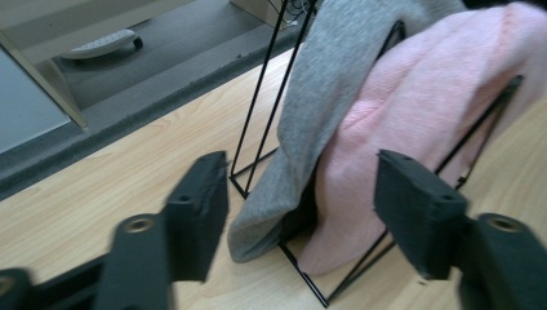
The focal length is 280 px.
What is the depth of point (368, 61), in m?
0.144
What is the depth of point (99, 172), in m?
0.335
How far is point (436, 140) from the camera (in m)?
0.116
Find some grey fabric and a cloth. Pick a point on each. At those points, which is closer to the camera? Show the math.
Grey fabric: at (354, 22), depth ≈ 14.2 cm
Cloth: at (441, 75), depth ≈ 11.4 cm
Depths: 11.4 < 14.2
Closer to the camera: cloth
